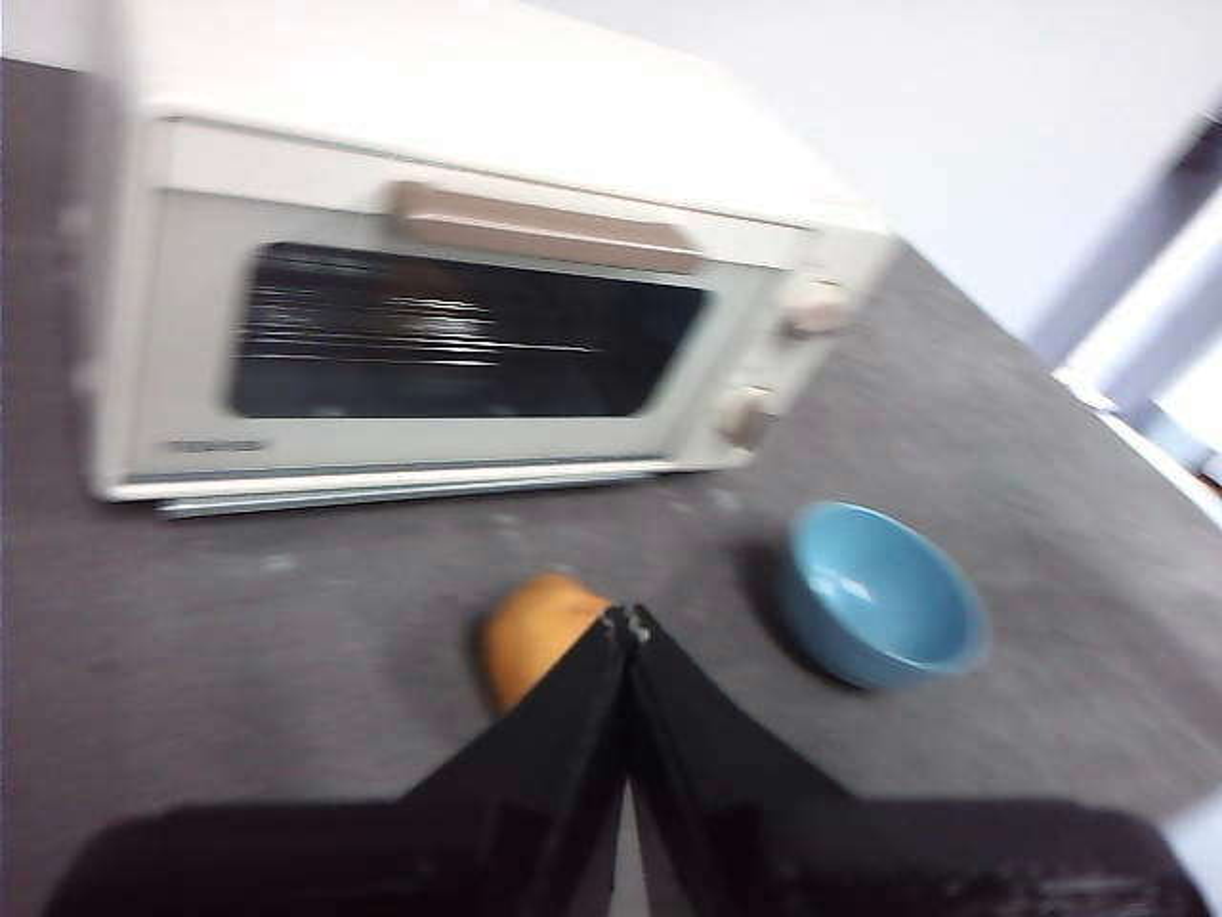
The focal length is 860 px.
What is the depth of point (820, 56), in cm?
100.1
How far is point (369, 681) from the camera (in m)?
0.380
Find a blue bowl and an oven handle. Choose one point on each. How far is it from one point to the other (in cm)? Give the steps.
Blue bowl: at (875, 602), depth ≈ 54.2 cm
Oven handle: at (434, 214), depth ≈ 30.4 cm
Difference across the image ≈ 28.3 cm
Depth difference = 54.2 − 30.4 = 23.8 cm
Distance = √(difference across the image² + depth difference²) = √(28.3² + 23.8²) = 37.0 cm
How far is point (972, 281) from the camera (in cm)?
152.3
